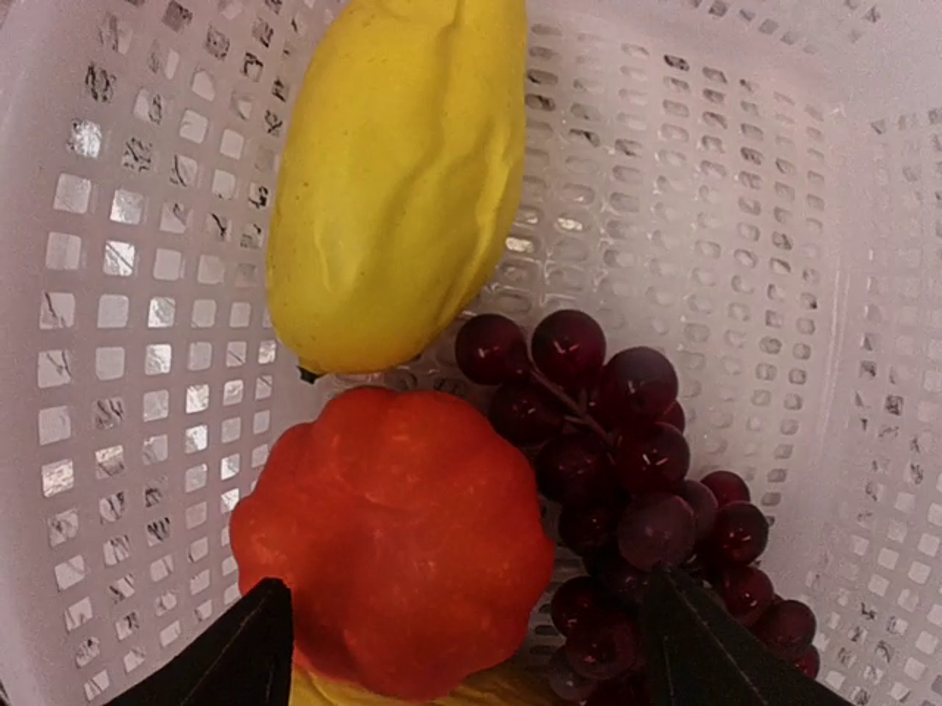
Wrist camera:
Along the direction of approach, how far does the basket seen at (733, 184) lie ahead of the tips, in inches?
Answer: 4.1
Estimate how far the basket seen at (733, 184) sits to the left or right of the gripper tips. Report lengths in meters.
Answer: 0.097 right
